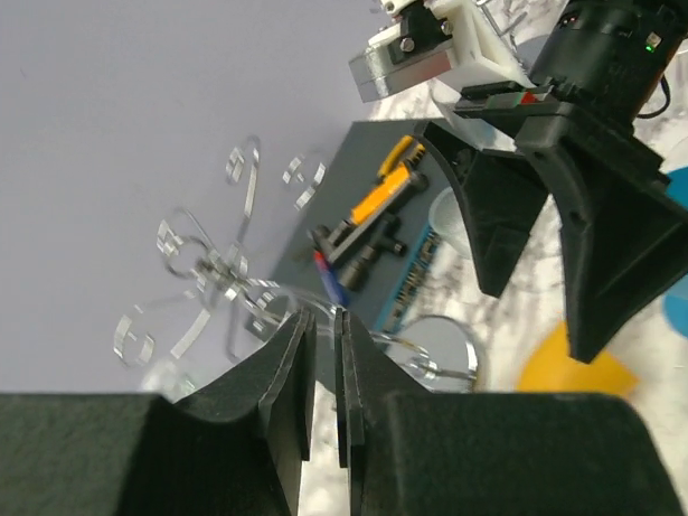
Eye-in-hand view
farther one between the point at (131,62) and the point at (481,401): point at (131,62)
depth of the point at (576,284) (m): 0.20
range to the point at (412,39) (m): 0.18
